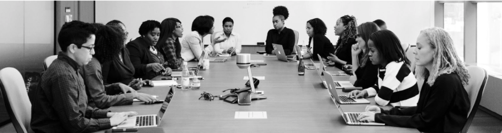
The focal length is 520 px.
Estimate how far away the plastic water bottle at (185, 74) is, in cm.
359.4
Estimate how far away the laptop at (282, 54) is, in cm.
614.1
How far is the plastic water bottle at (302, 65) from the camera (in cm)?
451.6
